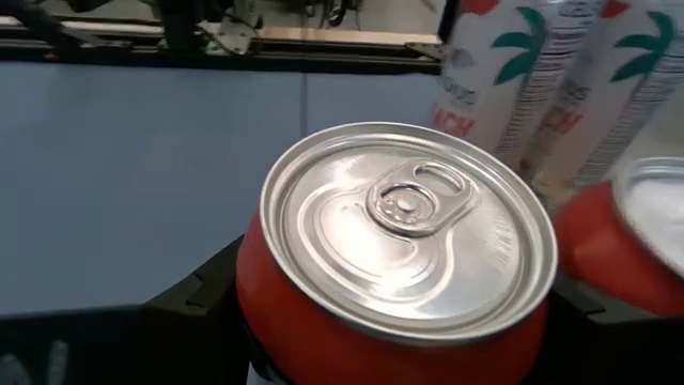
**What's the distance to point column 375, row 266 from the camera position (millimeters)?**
about 64 millimeters

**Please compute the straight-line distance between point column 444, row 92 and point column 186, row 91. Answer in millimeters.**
about 366 millimeters

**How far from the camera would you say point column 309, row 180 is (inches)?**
about 3.1 inches

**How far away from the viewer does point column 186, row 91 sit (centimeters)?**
about 43.4 centimeters

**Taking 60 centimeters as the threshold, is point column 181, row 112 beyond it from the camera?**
nope

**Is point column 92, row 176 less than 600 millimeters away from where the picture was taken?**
yep

